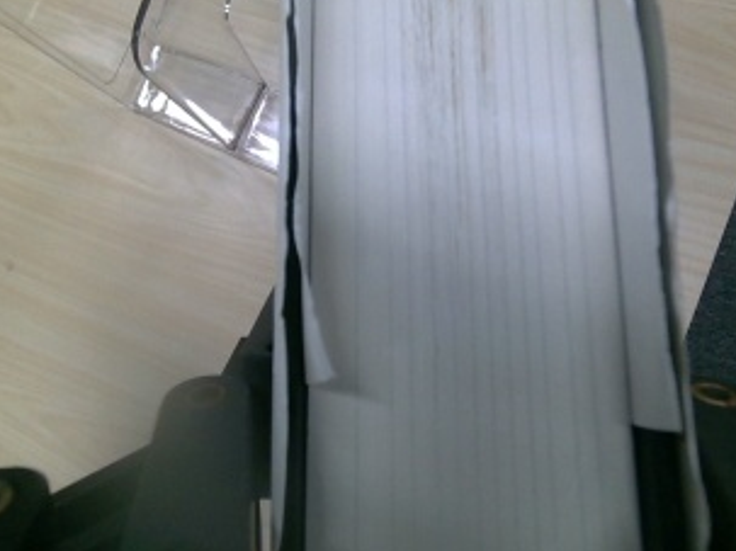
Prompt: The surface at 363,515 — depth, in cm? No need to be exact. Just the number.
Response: 7

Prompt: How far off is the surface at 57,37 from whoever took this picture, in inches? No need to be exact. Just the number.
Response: 13

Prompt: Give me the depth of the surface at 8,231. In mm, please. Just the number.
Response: 340

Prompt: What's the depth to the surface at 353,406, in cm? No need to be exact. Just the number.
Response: 7

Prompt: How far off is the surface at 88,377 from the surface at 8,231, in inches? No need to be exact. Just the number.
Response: 4

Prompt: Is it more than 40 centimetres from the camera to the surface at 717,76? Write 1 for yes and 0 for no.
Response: 0

